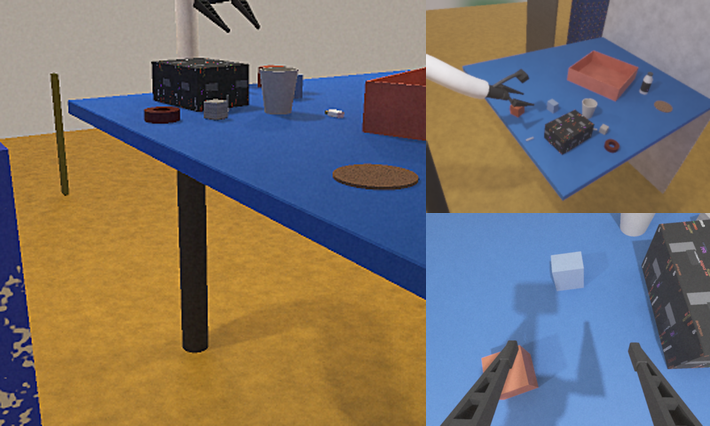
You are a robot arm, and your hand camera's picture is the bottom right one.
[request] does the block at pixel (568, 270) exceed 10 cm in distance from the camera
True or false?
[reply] true
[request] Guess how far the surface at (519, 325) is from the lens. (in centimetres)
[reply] 28.0 cm
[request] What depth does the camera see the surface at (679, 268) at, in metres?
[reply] 0.204 m
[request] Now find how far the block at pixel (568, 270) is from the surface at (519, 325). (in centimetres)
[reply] 11.2 cm
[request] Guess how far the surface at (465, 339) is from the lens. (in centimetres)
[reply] 27.8 cm
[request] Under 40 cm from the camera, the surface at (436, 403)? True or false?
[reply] true
